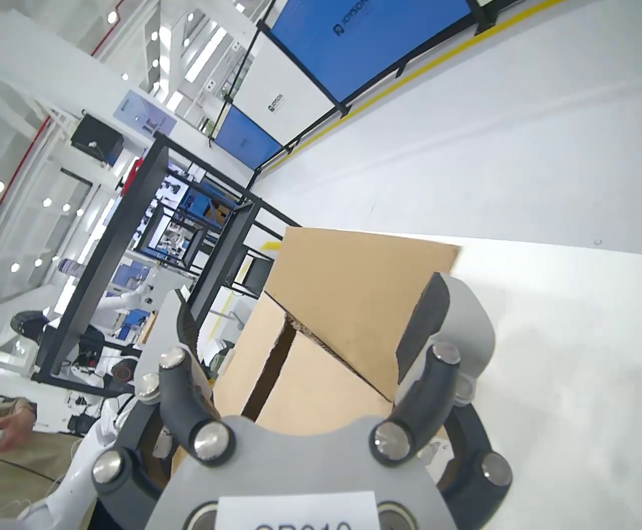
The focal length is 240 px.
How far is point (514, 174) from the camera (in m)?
0.914
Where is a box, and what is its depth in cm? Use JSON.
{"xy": [313, 365], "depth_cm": 24.8}
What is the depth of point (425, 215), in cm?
117.6
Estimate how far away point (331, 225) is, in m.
1.803
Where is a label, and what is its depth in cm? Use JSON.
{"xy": [331, 510], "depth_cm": 4.7}
